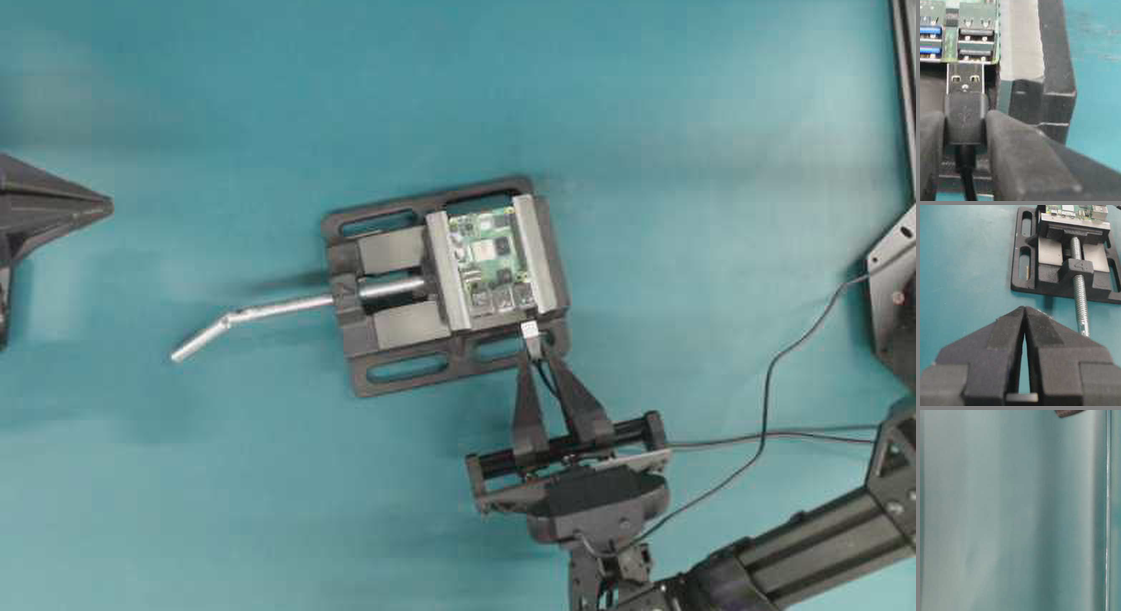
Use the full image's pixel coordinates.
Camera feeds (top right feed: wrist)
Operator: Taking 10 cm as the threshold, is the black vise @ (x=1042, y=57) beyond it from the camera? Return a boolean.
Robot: true
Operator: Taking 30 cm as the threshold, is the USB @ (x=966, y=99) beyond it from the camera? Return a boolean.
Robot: false
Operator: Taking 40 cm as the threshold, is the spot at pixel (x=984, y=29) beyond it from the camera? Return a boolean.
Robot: false
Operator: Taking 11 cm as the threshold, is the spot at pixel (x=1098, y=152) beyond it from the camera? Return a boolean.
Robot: true
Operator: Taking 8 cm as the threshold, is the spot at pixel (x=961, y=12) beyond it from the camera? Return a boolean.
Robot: true
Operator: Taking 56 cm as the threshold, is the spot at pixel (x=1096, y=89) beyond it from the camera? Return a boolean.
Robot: false
